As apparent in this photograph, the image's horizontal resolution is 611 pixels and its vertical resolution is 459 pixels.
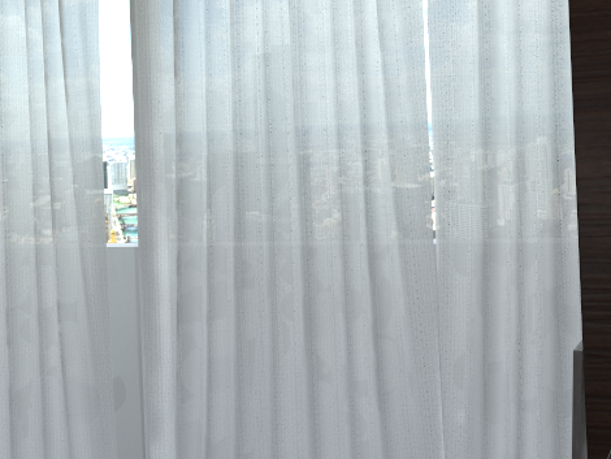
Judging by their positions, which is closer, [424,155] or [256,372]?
[424,155]

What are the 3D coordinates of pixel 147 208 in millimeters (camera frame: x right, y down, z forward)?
(-594, -78, 4286)

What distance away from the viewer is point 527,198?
3829 millimetres

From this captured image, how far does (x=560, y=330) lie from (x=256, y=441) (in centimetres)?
117

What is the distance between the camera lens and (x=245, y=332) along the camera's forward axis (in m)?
4.16

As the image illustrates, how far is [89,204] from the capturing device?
445 cm

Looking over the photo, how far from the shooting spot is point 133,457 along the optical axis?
4551 mm

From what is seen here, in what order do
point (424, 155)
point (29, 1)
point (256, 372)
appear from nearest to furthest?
point (424, 155) → point (256, 372) → point (29, 1)

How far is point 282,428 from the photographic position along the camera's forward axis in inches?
164

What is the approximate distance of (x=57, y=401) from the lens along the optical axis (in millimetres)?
4556

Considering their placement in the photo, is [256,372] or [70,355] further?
[70,355]

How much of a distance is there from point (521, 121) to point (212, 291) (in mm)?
1263

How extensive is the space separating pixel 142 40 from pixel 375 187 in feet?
3.49

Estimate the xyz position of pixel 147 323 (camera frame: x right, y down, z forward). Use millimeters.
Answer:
(-595, 352, 4312)

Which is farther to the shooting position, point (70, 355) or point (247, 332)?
point (70, 355)

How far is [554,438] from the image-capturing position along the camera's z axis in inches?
150

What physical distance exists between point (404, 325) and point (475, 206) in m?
0.47

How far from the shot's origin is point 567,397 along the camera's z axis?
380 centimetres

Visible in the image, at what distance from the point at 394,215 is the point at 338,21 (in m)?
0.70

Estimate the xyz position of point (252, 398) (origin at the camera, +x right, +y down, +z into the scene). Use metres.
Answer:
(-0.19, 0.61, 4.19)

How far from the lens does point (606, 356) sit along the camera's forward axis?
2.12 meters

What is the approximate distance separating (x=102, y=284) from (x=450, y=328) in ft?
4.50

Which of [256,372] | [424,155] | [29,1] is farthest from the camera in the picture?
[29,1]
